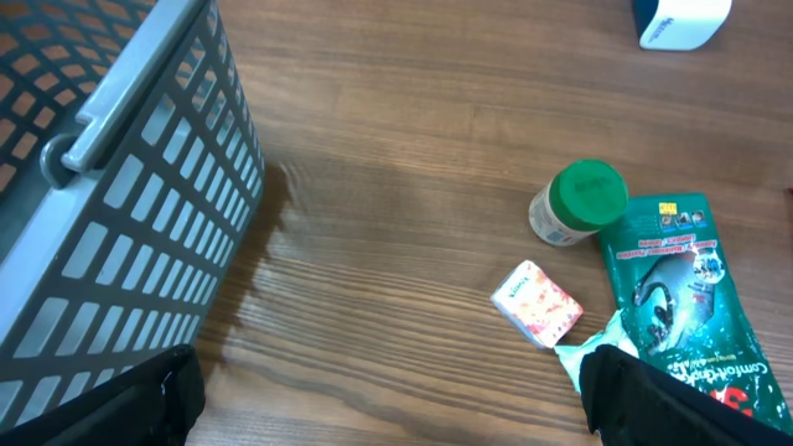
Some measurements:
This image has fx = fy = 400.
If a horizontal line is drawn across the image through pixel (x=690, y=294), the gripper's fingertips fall below it.
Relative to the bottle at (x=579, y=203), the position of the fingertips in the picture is lower.
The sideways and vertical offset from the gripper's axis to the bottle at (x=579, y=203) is 16.6cm to the right and 7.3cm down.
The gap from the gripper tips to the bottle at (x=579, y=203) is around 32.3cm.
